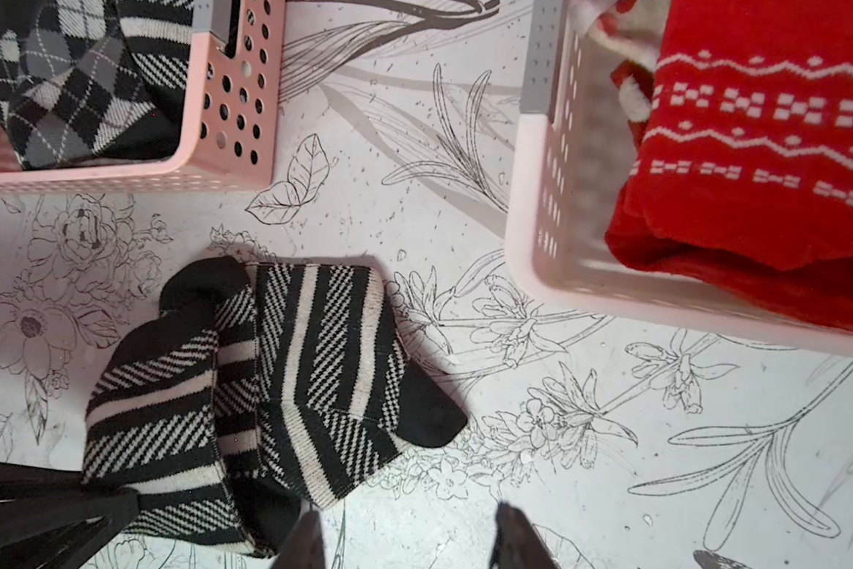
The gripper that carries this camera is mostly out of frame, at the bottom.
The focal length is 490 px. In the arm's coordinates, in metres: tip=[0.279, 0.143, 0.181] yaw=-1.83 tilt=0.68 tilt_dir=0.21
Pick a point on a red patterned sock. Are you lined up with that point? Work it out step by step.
Red patterned sock: at (800, 67)
Spot straight below the gripper: (524, 409)
Gap right in the picture ≈ 0.103 m
Gap up in the picture ≈ 0.119 m
Picture right, in the arm's axes = (cos(yaw), sin(yaw)) = (cos(-1.83), sin(-1.83)) = (-0.256, -0.967)
Picture up, in the arm's axes = (-sin(yaw), cos(yaw)) = (0.967, -0.256)
Move = gap right · picture right + gap up · picture up = 0.103 · (-0.256, -0.967) + 0.119 · (0.967, -0.256) = (0.089, -0.130) m
New position = tip + move = (0.279, 0.143) + (0.089, -0.130) = (0.368, 0.013) m
Distance to move = √(0.089² + (-0.130)²) = 0.158 m
Lined up (within 0.02 m)? 0.158 ≥ 0.02, so no
